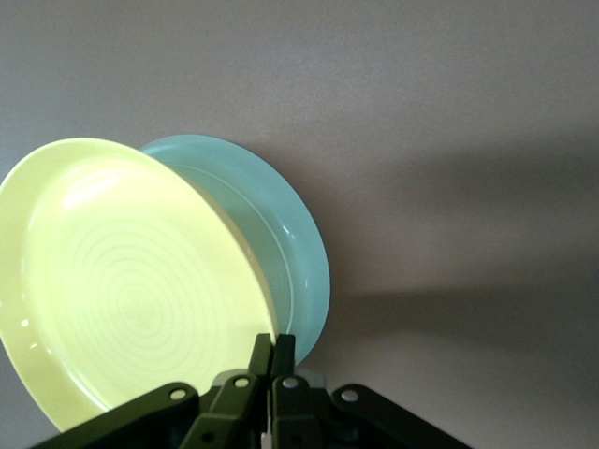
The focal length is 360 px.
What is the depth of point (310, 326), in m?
0.227
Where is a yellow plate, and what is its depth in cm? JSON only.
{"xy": [122, 290], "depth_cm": 20.8}
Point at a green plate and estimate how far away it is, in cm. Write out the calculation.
Position in the image: (281, 242)
Endpoints: (192, 134), (326, 317)
Size in pixels = √((326 - 192)² + (317 - 134)²) = 227 px
Actual size ≈ 14.6 cm
Distance = focal length × actual size / size in pixels = 360 × 14.6 / 227 = 23.2 cm
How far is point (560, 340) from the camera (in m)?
0.191
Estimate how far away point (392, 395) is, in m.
0.232
